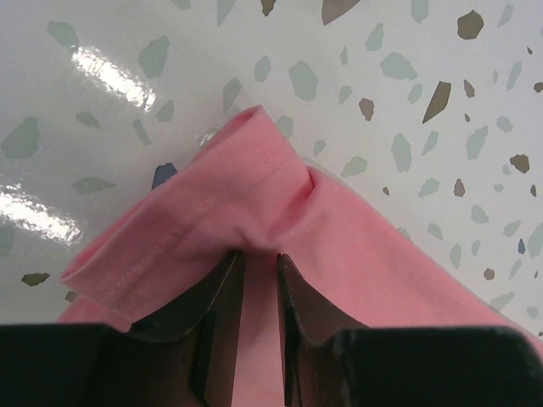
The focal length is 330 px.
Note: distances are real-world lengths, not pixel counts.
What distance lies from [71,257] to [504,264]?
0.815ft

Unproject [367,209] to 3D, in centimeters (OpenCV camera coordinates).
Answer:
(4.7, 0.2, 17.0)

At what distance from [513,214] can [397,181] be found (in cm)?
9.7

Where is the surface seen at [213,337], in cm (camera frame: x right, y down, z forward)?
(-1.7, 3.5, 8.6)

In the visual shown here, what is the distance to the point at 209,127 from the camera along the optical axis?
0.461ft

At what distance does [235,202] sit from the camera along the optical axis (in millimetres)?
148

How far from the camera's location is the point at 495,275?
21.5 cm

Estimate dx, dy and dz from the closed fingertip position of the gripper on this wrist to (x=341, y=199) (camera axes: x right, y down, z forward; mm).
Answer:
(40, -28, 16)

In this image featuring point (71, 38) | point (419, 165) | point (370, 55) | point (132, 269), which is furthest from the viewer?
point (419, 165)

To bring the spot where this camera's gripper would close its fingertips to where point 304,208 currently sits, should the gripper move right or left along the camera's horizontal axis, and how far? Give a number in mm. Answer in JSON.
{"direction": "right", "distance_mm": 21}

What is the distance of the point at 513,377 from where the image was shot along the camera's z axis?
0.031 m

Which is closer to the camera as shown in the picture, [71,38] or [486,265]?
[71,38]

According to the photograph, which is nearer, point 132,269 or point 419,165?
point 132,269

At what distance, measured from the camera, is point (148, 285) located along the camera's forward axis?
144 mm

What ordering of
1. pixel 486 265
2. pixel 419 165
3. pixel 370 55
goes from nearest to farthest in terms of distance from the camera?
pixel 370 55 → pixel 419 165 → pixel 486 265

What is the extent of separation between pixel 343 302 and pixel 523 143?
15.3 cm

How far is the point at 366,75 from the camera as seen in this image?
162 millimetres

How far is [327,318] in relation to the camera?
7.8 cm

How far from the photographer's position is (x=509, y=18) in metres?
0.186

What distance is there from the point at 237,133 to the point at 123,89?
4.7 cm

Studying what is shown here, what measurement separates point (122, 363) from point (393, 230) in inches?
6.23

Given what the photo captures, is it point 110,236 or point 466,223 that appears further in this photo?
point 466,223

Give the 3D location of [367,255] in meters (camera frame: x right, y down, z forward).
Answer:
(0.048, 0.026, 0.177)

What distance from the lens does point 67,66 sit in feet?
0.394

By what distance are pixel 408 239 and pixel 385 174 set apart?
0.040 metres

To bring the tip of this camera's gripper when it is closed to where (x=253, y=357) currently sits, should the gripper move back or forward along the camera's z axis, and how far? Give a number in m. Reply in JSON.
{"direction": "forward", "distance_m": 0.021}

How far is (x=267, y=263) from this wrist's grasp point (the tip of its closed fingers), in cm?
1.2
